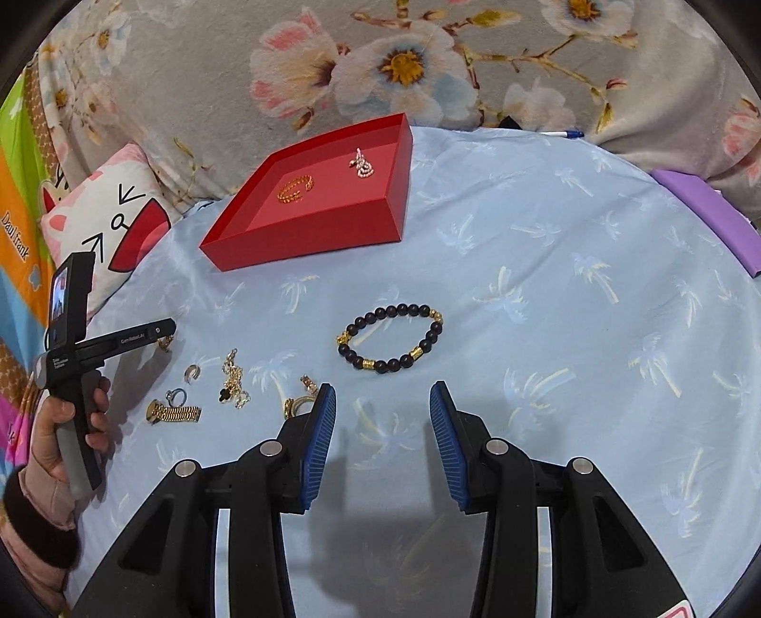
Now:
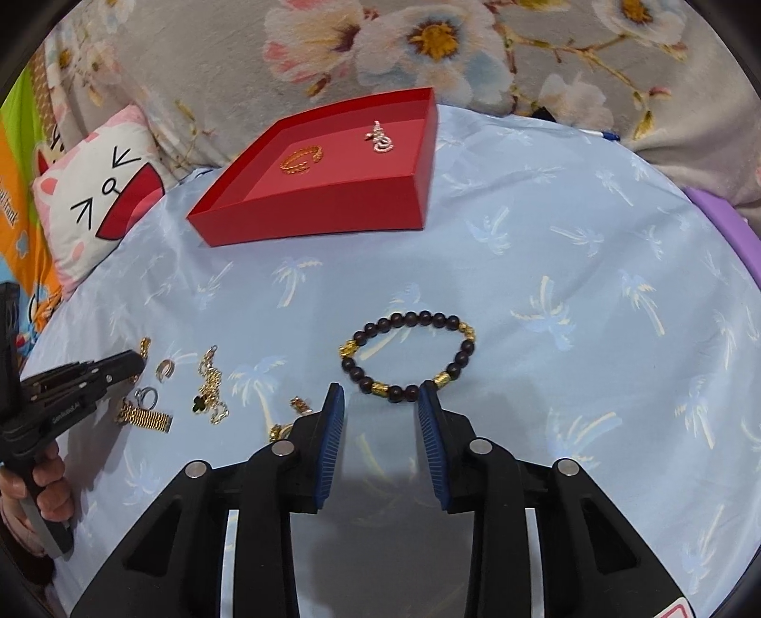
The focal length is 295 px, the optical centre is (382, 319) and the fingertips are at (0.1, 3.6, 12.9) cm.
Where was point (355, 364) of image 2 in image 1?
[349, 348]
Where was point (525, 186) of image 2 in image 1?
[489, 193]
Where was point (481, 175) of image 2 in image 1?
[450, 188]
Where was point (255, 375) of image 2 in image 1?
[270, 367]
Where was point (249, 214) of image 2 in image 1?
[253, 241]
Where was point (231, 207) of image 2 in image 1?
[237, 236]
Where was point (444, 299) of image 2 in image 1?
[418, 294]
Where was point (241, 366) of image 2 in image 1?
[259, 362]
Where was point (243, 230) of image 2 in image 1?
[249, 255]
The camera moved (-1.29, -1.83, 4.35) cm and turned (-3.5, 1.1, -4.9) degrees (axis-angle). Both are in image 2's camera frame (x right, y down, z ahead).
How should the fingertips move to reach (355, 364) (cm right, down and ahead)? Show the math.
Match in image 1: (349, 348)
Lens distortion: small
Without the rotation = (349, 348) rotated by (3.5, -1.1, 4.9) degrees = (342, 327)
Shift in y = 327 - 364 = -37 px
Pixels from centre = 327 - 319 = 8 px
Depth = (focal length * move down - pixels from centre * move ahead) / shift = (295 * (-1.83) - 8 * 4.35) / (-37) = (-539.85 - 34.8) / (-37) = -574.65 / (-37) = 15.5 cm
Right of the camera = (x - centre x) * depth / focal length = (355 - 382) * 15.5 / 295 = -1.4 cm
Down from the camera = (y - centre y) * depth / focal length = (364 - 319) * 15.5 / 295 = 2.4 cm
Offset = (right, down, depth) - fingertips = (-1.4, 2.4, 15.5) - (0.1, 3.6, 12.9) = (-1.5, -1.2, 2.6) cm
Between the fingers? no
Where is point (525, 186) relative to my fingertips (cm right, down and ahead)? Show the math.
Match in image 1: (489, 193)
Lens distortion: too large to triangulate
Estimated depth: about 22.8 cm
Right of the camera: about 13.2 cm
Down from the camera: about -12.2 cm
Offset = (right, down, depth) - fingertips = (13.2, -12.2, 22.8) - (0.1, 3.6, 12.9) = (13.1, -15.8, 9.9) cm
Between the fingers? no
